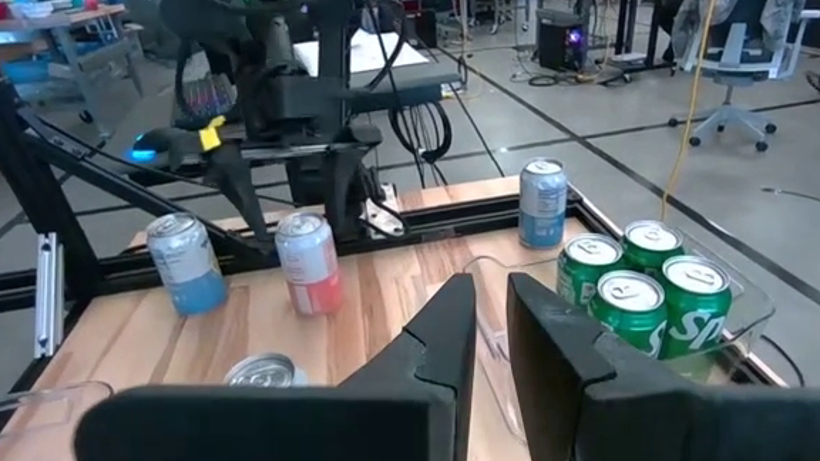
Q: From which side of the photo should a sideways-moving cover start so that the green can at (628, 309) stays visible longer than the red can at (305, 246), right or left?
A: Left.
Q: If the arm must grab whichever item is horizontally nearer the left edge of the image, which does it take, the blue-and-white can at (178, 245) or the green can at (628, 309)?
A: The blue-and-white can.
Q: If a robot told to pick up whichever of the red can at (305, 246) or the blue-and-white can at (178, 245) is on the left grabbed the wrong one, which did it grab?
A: The red can.
